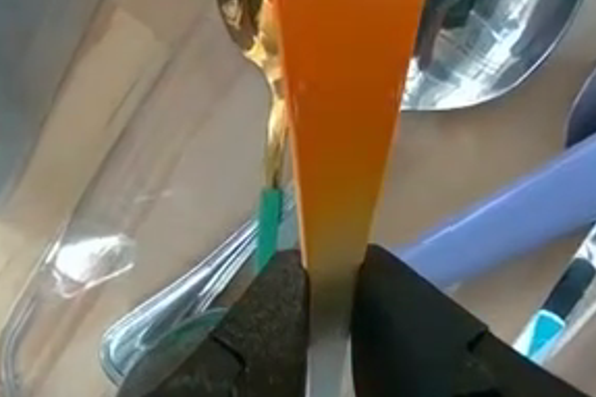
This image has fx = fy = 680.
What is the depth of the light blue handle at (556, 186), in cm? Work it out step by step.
Physical size ≈ 1.6 cm
Edges: (544, 164), (578, 226)
Size in pixels = √((578 − 544)² + (226 − 164)²) = 71 px
Depth = focal length × physical size ÷ size in pixels = 680 × 1.6 ÷ 71 = 15.3 cm
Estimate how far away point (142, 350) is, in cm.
20.7
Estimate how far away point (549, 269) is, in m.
0.165
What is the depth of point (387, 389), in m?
0.075
